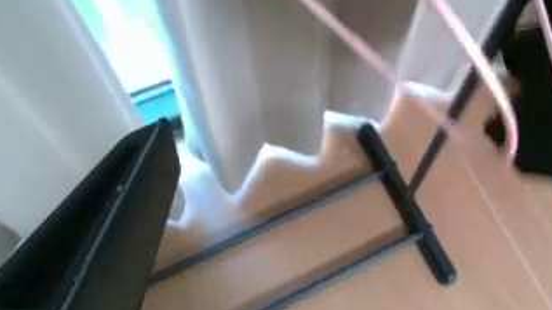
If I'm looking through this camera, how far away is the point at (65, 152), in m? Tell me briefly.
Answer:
The camera is separated from the point at (65, 152) by 0.958 m.
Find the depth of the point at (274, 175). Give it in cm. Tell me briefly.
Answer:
The estimated depth of the point at (274, 175) from the camera is 129.5 cm.
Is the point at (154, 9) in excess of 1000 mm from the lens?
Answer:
no
